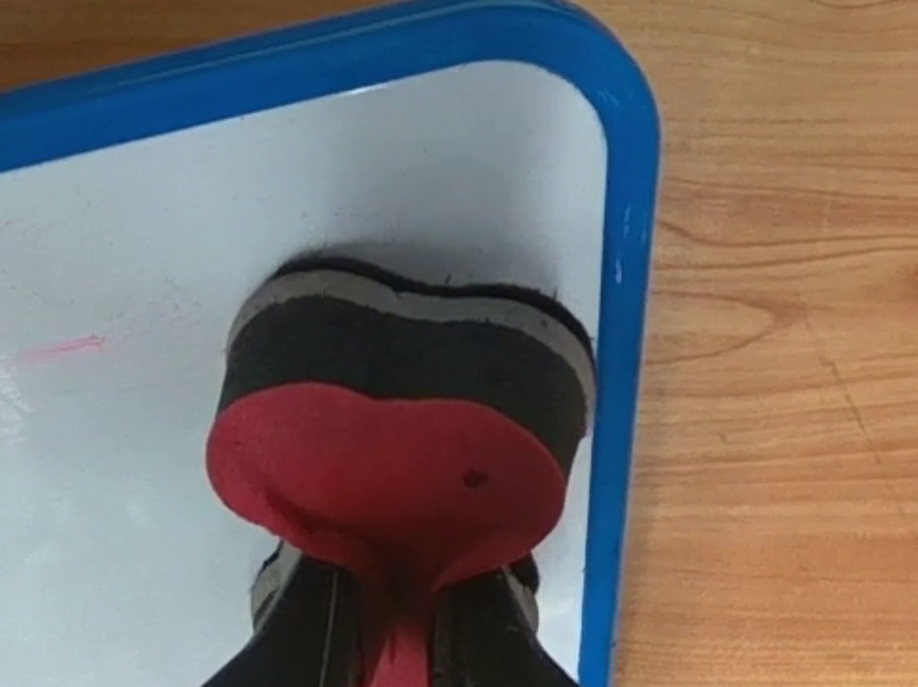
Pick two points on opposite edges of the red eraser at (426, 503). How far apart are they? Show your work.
Physical size ≈ 3.5 cm
Endpoints: (206, 456), (550, 530)
Size in pixels = √((550 - 206)² + (530 - 456)²) = 352 px
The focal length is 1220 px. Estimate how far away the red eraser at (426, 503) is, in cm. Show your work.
Depth = focal length × physical size / size in pixels = 1220 × 3.5 / 352 = 12.1 cm
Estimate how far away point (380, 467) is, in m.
0.12
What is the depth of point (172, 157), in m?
0.12
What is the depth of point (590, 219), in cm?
12.9
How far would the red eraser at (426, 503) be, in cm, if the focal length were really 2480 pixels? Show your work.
Depth = focal length × physical size / size in pixels = 2480 × 3.5 / 352 = 24.7 cm
